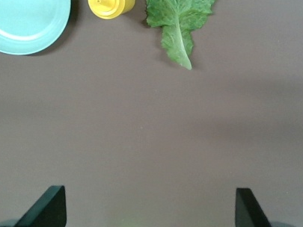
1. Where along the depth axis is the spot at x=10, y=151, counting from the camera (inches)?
The spot at x=10, y=151 sits about 24.5 inches away.
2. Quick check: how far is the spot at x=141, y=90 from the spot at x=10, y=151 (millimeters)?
Roughly 305 millimeters.
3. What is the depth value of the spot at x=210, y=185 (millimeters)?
627 millimeters from the camera.
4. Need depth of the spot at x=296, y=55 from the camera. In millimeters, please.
Depth: 509 millimeters.
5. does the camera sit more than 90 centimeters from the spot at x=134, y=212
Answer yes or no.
no
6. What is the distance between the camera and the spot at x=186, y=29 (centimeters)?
Roughly 49.3 centimeters from the viewpoint.
